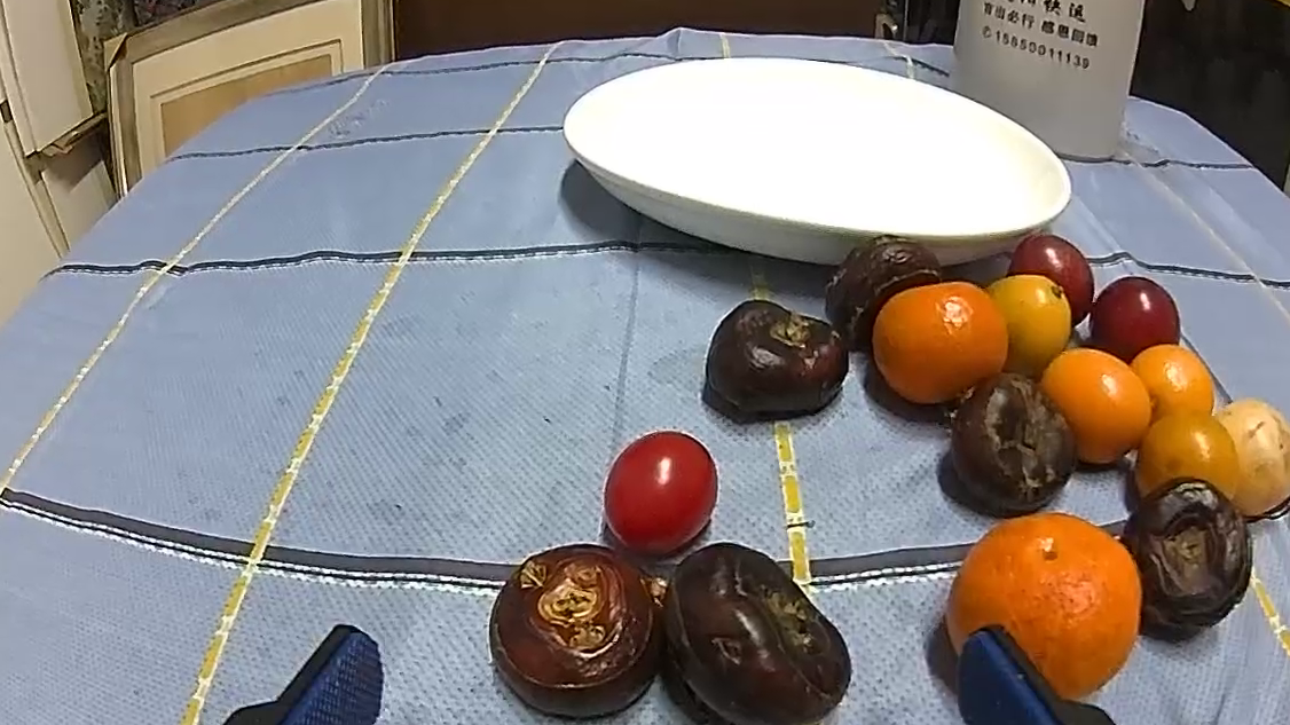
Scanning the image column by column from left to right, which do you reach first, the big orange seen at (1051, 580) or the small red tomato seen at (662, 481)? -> the small red tomato
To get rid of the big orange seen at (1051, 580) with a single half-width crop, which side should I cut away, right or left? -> right
